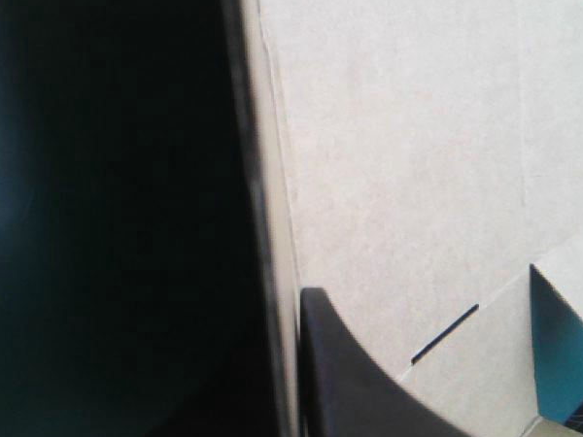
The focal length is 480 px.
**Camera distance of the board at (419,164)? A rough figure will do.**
22 cm

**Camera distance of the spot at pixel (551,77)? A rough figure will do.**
29 cm

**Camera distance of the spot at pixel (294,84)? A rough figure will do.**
17 cm

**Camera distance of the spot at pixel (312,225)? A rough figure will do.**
18 cm

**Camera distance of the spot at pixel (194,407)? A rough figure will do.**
7 cm

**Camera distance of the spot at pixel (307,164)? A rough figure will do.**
18 cm

